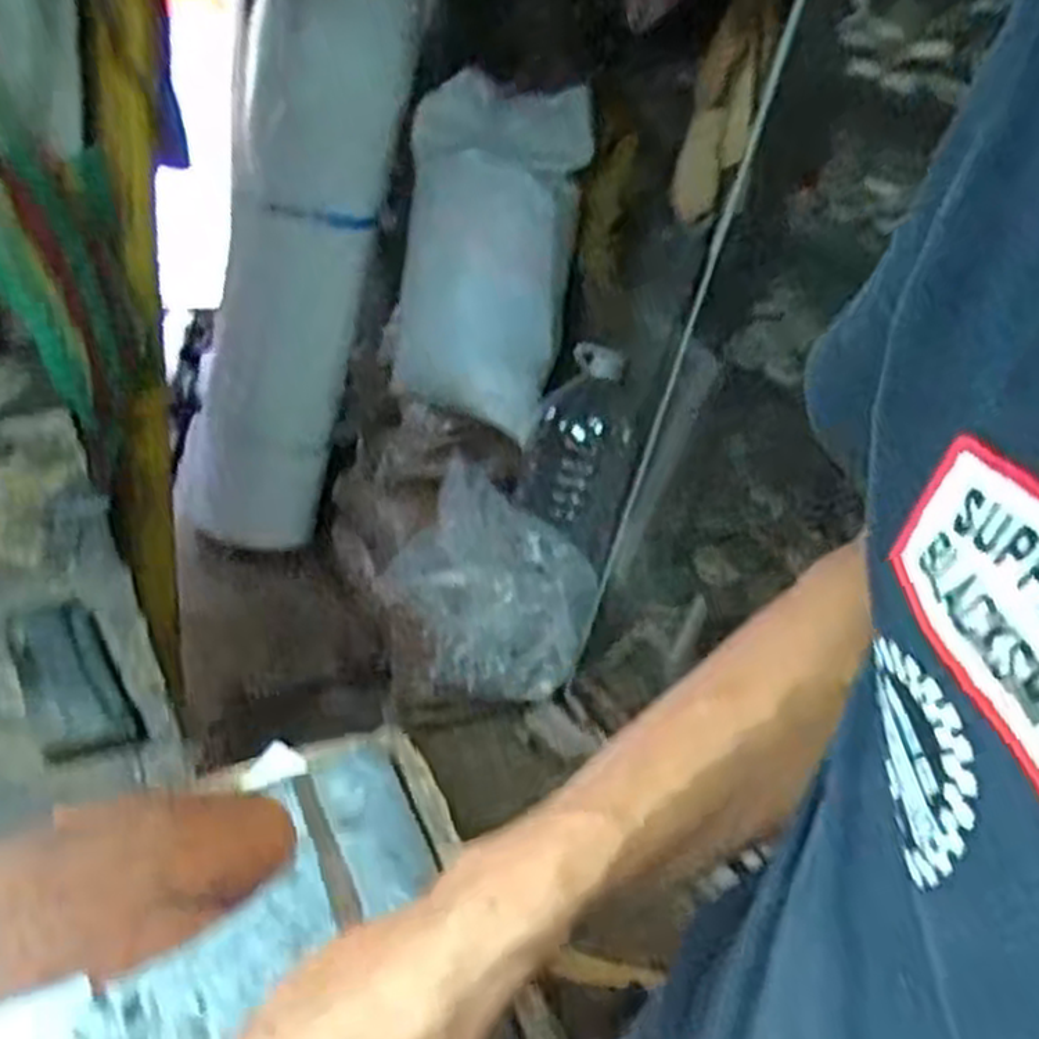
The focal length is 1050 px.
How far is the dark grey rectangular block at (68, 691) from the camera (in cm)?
65.0
